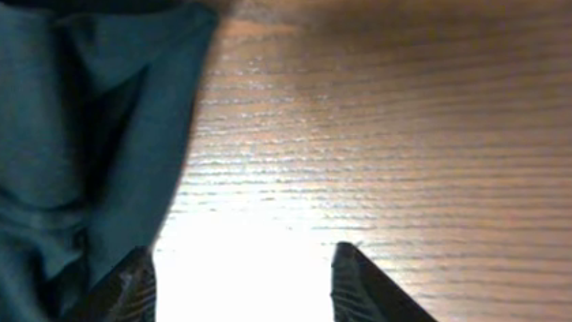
**if the hand moves 4 cm straight ahead, does it still fall short of the garment at pixel (6, 70)
Return a boolean.**
true

**With respect to the gripper, is the garment at pixel (6, 70) located on the left or on the right?**
left

**What's the tool-frame vertical offset between the gripper's line and the garment at pixel (6, 70) (cm)?**
1.9 cm up

